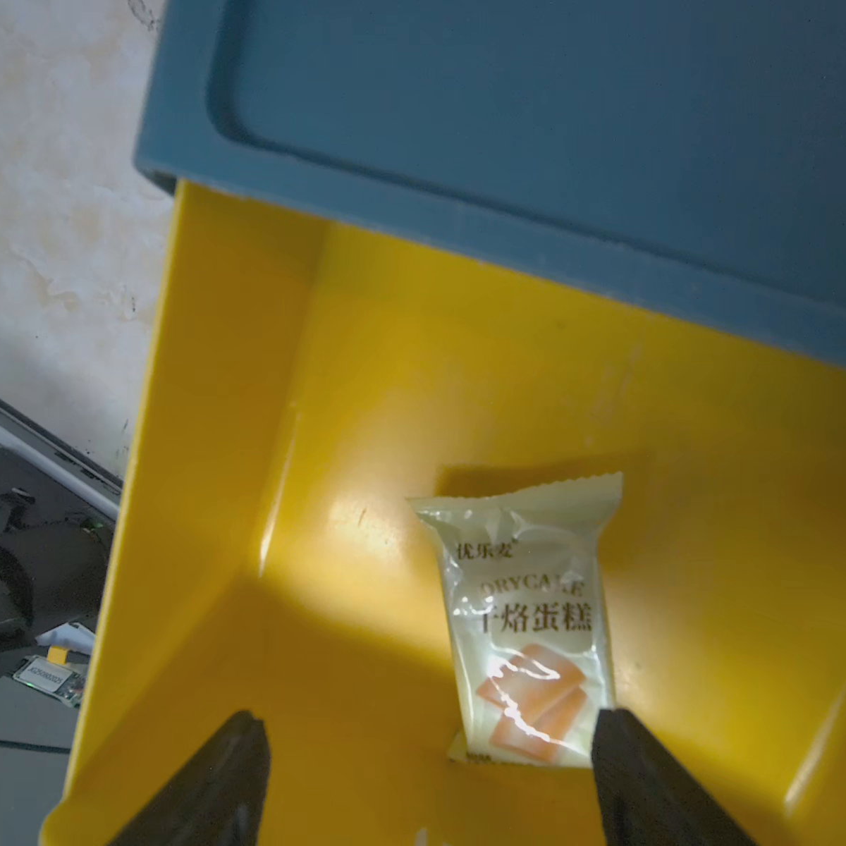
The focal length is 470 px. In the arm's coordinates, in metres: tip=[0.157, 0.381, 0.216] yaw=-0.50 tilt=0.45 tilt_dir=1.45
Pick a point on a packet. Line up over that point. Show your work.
Packet: pixel (515, 544)
Spot straight below the gripper: (477, 626)
Gap right in the picture ≈ 0.010 m
Gap up in the picture ≈ 0.023 m
Picture right, in the arm's axes = (cos(yaw), sin(yaw)) = (cos(-0.50), sin(-0.50)) = (0.878, -0.479)
Picture up, in the arm's axes = (-sin(yaw), cos(yaw)) = (0.479, 0.878)
Move = gap right · picture right + gap up · picture up = 0.010 · (0.878, -0.479) + 0.023 · (0.479, 0.878) = (0.020, 0.015) m
New position = tip + move = (0.157, 0.381) + (0.020, 0.015) = (0.177, 0.396) m
Distance to move = √(0.020² + 0.015²) = 0.025 m
Lined up before moving (within 0.02 m)? 0.025 ≥ 0.02, so no
